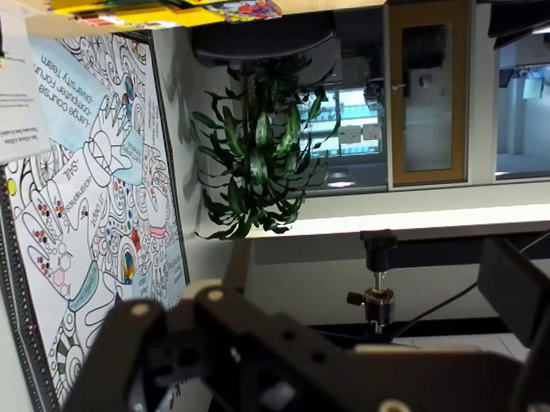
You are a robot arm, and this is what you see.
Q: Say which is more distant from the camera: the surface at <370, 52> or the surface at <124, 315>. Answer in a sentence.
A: Between the surface at <370, 52> and the surface at <124, 315>, the one lying at greater depth is the surface at <370, 52>.
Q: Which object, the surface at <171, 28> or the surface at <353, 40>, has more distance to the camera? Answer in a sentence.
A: Of the surface at <171, 28> and the surface at <353, 40>, the more distant from the viewpoint is the surface at <353, 40>.
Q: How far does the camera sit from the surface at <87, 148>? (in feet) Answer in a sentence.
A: The surface at <87, 148> lies at roughly 4.7 feet from the camera.
